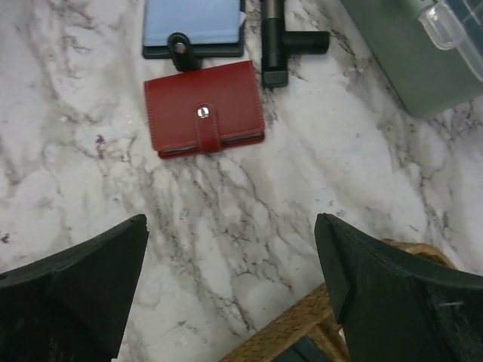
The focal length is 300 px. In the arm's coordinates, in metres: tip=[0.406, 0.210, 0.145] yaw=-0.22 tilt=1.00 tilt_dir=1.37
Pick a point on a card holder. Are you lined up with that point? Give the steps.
Card holder: pixel (205, 111)
Spot straight below the gripper: (245, 221)
Error right in the image ≈ -0.032 m
Error up in the image ≈ 0.099 m
Image right, in the arm's axes = (cos(yaw), sin(yaw)) = (cos(-0.22), sin(-0.22)) = (0.976, -0.218)
Image up, in the arm's axes = (-sin(yaw), cos(yaw)) = (0.218, 0.976)
Move = error right × image right + error up × image up = -0.032 × (0.976, -0.218) + 0.099 × (0.218, 0.976) = (-0.010, 0.104) m
Goal = tip + move = (0.406, 0.210) + (-0.010, 0.104) = (0.396, 0.314) m
Length of the move = √((-0.010)² + 0.104²) = 0.104 m
Lined up (within 0.02 m)? 0.104 ≥ 0.02, so no
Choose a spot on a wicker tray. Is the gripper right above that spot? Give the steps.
Wicker tray: pixel (311, 318)
Spot straight below the gripper: (245, 221)
Error right in the image ≈ 0.048 m
Error up in the image ≈ -0.068 m
Image right, in the arm's axes = (cos(yaw), sin(yaw)) = (cos(-0.22), sin(-0.22)) = (0.976, -0.218)
Image up, in the arm's axes = (-sin(yaw), cos(yaw)) = (0.218, 0.976)
Move = error right × image right + error up × image up = 0.048 × (0.976, -0.218) + (-0.068) × (0.218, 0.976) = (0.032, -0.077) m
Goal = tip + move = (0.406, 0.210) + (0.032, -0.077) = (0.438, 0.133) m
Length of the move = √(0.032² + (-0.077)²) = 0.083 m
Lined up (within 0.02 m)? 0.083 ≥ 0.02, so no
